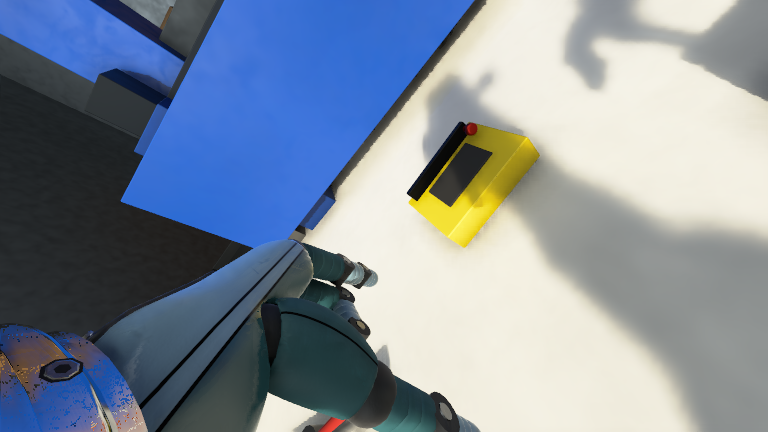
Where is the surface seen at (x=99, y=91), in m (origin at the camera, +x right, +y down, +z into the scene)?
(-0.453, -0.198, 0.435)

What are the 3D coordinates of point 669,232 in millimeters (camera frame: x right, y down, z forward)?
(221, 13, 212)

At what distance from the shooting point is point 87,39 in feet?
1.445

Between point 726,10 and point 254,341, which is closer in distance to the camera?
point 254,341

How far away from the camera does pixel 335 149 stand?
1.726ft

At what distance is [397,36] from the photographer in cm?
45.0

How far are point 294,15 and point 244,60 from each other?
0.322 feet

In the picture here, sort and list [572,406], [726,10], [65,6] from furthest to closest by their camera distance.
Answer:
[65,6] > [726,10] > [572,406]

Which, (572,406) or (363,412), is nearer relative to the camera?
(363,412)

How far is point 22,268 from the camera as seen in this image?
4.895 feet

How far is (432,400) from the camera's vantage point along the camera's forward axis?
3.73 inches

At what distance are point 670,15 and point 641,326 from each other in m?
0.314

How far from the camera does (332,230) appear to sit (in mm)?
605

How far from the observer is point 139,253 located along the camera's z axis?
1.989m

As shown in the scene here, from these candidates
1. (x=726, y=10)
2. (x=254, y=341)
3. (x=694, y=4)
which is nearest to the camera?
(x=254, y=341)

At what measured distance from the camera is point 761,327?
16.5 centimetres

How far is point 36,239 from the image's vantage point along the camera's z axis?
5.361ft

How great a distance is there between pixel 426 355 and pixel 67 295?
2.214 meters

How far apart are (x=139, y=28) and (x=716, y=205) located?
77.8 cm

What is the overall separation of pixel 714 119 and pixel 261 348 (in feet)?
1.155

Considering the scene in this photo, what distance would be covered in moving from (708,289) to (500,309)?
145 millimetres

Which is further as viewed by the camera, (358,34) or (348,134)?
(348,134)

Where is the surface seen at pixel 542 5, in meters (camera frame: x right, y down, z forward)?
(0.245, -0.325, 0.422)
